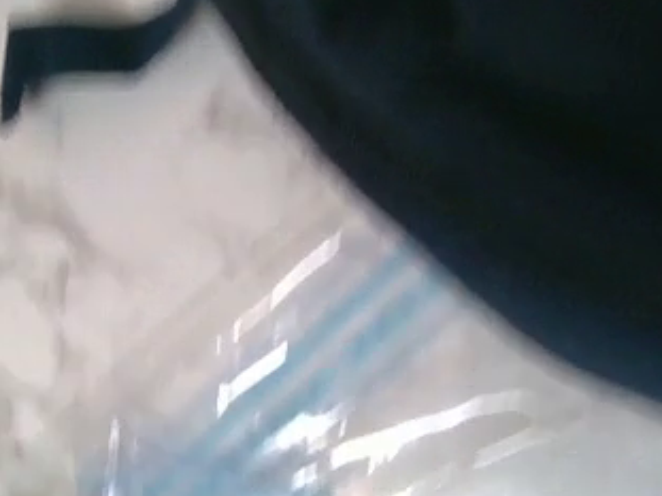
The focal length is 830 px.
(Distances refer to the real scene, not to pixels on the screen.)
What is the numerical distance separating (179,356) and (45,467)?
0.09 metres

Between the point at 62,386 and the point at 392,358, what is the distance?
0.14m

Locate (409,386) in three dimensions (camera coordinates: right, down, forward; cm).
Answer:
(2.1, 3.9, 23.7)

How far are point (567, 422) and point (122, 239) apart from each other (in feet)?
0.51

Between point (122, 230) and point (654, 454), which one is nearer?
point (654, 454)

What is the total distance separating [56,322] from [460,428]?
0.523 feet

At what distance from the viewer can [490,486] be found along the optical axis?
228 mm

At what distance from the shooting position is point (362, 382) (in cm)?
24.5

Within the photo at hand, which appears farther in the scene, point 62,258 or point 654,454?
point 62,258

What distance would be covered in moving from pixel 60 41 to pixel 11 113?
1.51 inches

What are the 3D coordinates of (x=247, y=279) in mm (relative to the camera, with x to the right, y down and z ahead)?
(-27, 10, 261)

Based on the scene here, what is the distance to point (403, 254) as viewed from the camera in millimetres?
235

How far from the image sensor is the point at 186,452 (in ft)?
0.92

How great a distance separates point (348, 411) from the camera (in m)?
0.25

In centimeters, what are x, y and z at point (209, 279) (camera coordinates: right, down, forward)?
(-4.0, 1.0, 26.9)

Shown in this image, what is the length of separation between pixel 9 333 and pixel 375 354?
162 mm

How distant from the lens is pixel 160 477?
0.29 metres

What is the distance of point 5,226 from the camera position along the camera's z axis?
31.6 cm

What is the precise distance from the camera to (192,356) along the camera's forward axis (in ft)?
0.90

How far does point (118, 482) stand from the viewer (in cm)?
29.9
